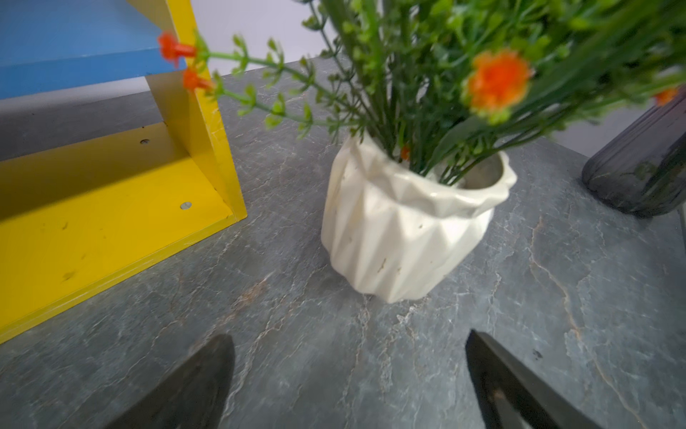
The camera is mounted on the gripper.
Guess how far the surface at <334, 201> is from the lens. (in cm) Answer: 13.9 cm.
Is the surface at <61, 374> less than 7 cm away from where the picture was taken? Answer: Nope.
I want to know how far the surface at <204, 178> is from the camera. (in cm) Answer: 26.0 cm.
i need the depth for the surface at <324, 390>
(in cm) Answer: 15.9 cm.
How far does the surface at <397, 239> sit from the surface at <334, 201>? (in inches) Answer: 1.7 in.
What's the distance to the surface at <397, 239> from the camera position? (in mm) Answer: 117 mm.
